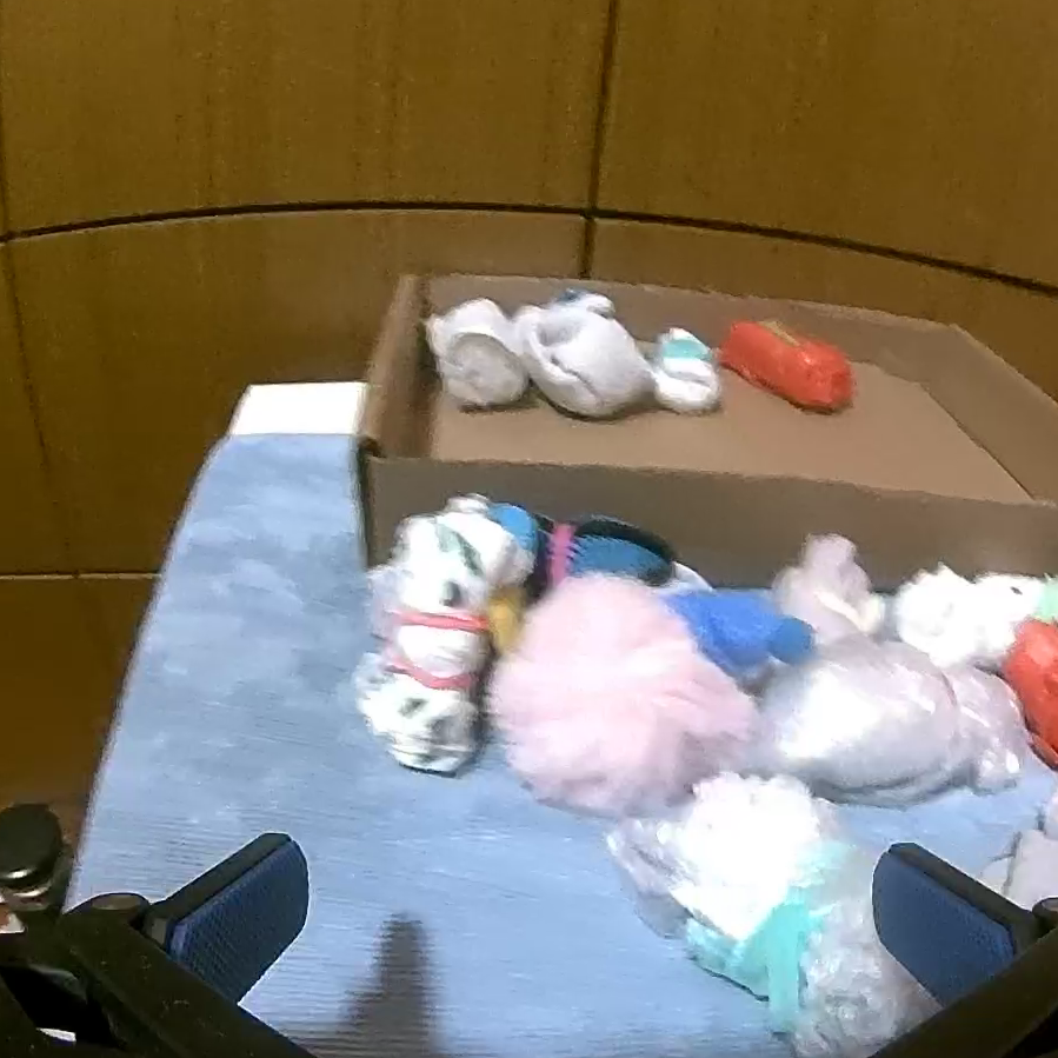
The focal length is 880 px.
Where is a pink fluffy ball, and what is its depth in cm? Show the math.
Pixel: (609, 707)
Edge pixels: (525, 780), (690, 638)
Size in pixels = sqrt((690 - 525)^2 + (780 - 638)^2) = 218 px
Actual size: about 5.4 cm
Depth = focal length * actual size / size in pixels = 880 * 5.4 / 218 = 21.8 cm
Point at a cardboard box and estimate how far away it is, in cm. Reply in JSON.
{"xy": [955, 464], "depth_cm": 40.9}
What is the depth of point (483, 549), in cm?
21.3
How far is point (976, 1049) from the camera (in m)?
0.067
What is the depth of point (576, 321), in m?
0.379
